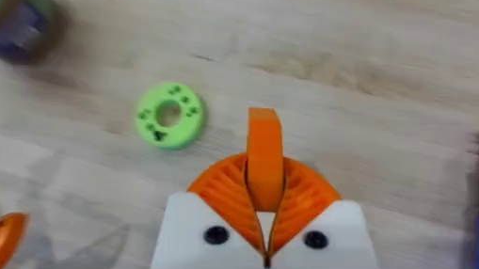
How wide is the green disc where the fingers would close on it? ~92 millimetres
Depth reading at the bucket? ~435 millimetres
